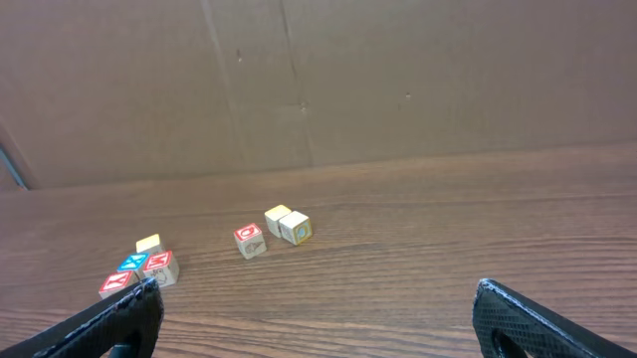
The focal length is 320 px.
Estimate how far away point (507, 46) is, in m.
0.503
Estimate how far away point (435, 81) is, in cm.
54.6
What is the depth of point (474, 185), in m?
0.485
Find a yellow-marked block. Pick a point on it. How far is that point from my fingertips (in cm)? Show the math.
Where the fingertips would meet: pixel (315, 296), depth ≈ 9.5 cm
Yellow-marked block: pixel (149, 245), depth ≈ 43.6 cm
Forward = object depth − fingertip depth = 43.6 − 9.5 = 34.1 cm
Right of the fingertips ≈ -22.5 cm
Down from the fingertips ≈ 5.7 cm
Distance = √(forward² + right² + down²) = √(34.1² + (-22.5)² + 5.7²) = 41.2 cm
